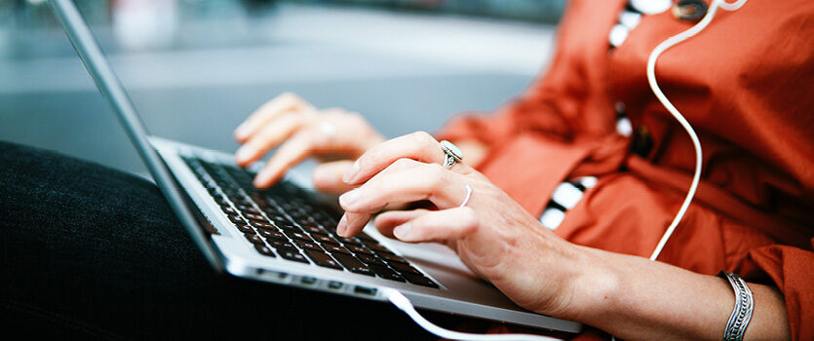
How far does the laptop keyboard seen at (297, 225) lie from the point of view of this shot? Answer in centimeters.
about 49 cm

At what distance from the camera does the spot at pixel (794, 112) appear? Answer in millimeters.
about 462 mm

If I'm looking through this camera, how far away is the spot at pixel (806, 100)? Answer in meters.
about 0.46 m

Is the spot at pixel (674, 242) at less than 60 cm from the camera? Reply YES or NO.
YES

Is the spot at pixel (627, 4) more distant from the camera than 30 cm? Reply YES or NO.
YES

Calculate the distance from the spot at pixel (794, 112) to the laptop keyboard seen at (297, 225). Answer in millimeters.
about 337 mm

